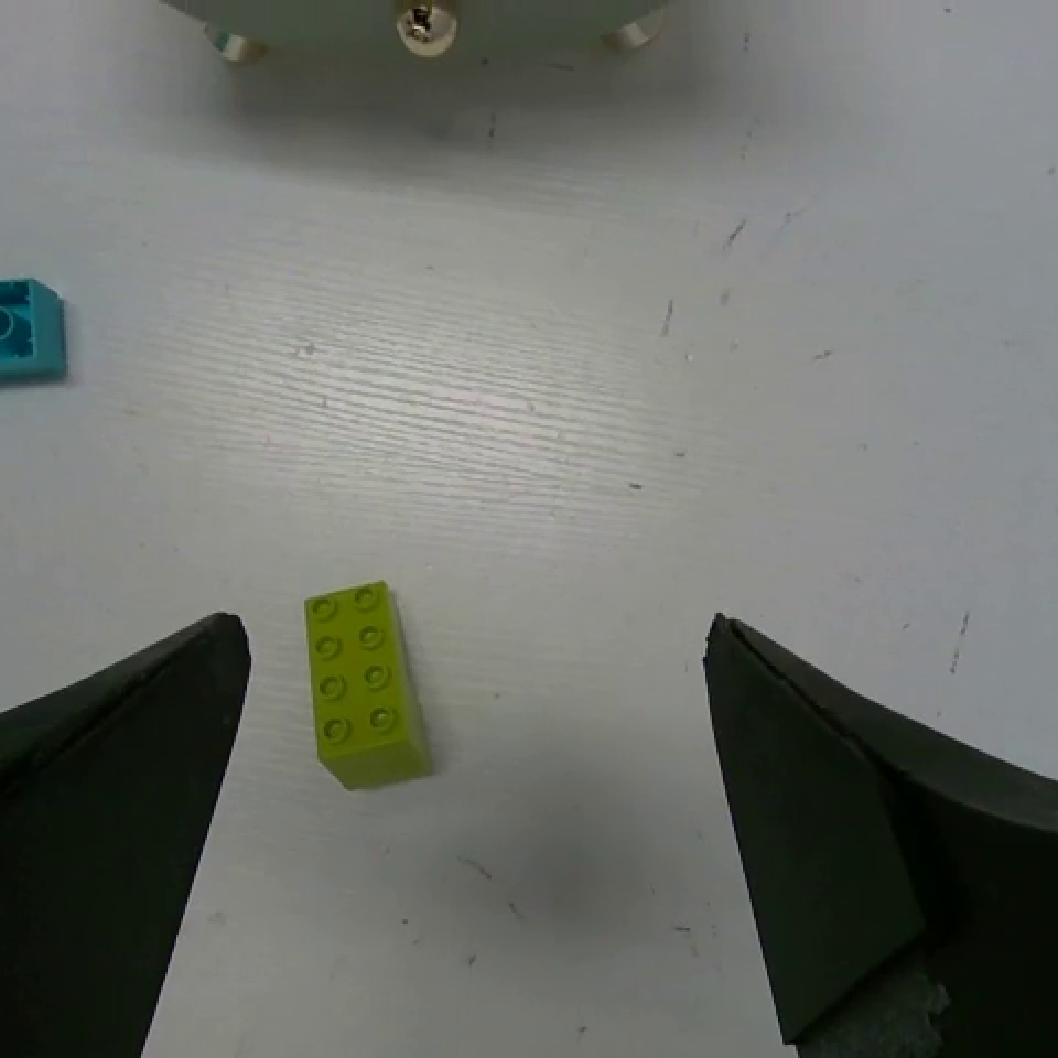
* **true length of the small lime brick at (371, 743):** 7.4 cm
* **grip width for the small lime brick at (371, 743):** 3.2 cm
